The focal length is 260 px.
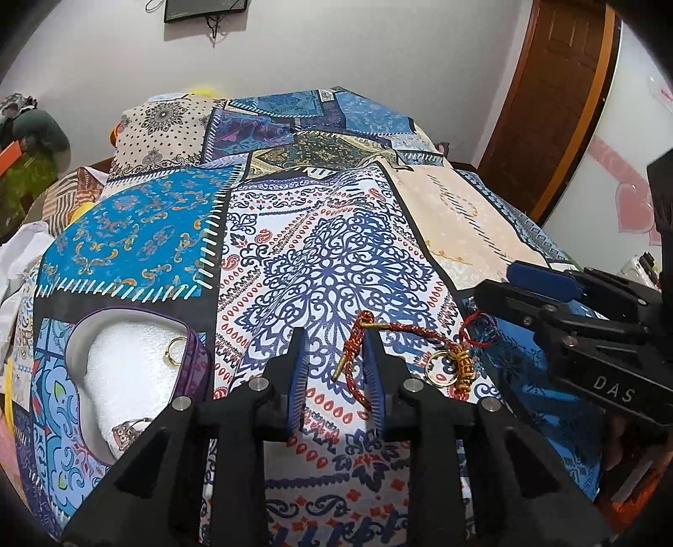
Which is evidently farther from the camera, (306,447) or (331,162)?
(331,162)

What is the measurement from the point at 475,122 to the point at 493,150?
0.858ft

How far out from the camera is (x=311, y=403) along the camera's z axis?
0.102 metres

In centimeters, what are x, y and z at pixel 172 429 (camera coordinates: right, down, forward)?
(-4.5, 4.3, 5.0)

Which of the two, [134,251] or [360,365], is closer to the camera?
[360,365]

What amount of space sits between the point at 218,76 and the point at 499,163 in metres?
1.962

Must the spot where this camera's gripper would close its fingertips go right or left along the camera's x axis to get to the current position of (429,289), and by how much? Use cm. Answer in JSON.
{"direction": "right", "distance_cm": 5.7}

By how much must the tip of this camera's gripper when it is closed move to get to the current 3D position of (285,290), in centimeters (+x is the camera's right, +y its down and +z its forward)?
(-3.1, -2.3, 2.4)

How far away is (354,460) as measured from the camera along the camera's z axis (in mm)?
83

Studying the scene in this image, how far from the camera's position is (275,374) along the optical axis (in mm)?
82

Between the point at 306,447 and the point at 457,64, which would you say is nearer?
the point at 306,447

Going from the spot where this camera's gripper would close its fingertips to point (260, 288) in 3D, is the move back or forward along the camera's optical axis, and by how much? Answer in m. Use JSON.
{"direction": "forward", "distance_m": 0.051}

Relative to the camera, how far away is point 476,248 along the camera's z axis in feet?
0.678

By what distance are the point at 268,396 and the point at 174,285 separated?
14.6 centimetres

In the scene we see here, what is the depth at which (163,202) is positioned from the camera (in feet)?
0.768

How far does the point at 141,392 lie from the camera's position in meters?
0.098

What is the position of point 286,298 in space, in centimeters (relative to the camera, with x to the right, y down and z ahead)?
(-2.9, 1.5, 14.5)

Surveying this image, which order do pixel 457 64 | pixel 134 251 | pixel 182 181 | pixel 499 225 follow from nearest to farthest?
pixel 134 251 → pixel 499 225 → pixel 182 181 → pixel 457 64

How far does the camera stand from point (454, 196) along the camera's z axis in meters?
0.302

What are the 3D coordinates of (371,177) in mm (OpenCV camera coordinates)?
(32, -90, 235)

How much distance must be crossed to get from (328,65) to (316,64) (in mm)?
64

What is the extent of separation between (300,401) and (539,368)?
0.435 ft

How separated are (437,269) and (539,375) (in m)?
0.100

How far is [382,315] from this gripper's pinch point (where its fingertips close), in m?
0.027

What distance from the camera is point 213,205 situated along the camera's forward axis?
233 millimetres

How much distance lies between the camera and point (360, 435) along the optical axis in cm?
9.3

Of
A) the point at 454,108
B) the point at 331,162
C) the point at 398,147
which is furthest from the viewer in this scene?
the point at 454,108
